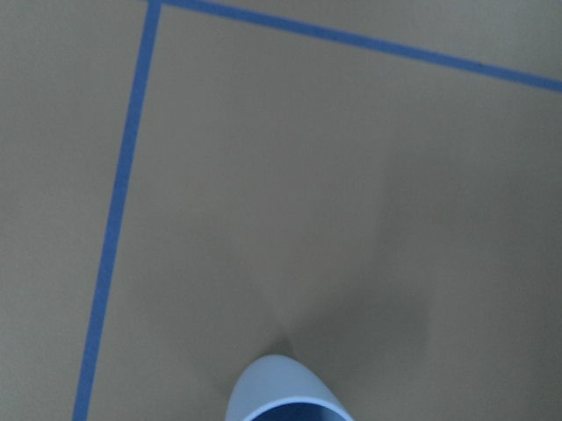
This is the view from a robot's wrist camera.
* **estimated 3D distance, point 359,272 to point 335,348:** 5.4 cm
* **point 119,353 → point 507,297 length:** 26.1 cm
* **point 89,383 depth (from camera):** 25.8 cm
